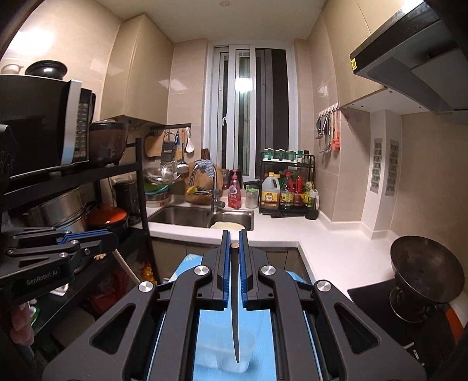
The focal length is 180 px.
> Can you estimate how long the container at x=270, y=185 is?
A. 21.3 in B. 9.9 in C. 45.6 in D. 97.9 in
B
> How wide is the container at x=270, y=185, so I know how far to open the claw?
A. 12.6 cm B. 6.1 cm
A
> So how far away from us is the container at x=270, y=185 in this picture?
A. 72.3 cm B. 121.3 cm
B
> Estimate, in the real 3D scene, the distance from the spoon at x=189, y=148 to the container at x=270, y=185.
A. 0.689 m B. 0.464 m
A
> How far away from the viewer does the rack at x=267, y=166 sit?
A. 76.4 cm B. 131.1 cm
B
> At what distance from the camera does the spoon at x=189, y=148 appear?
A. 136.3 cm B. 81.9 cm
A
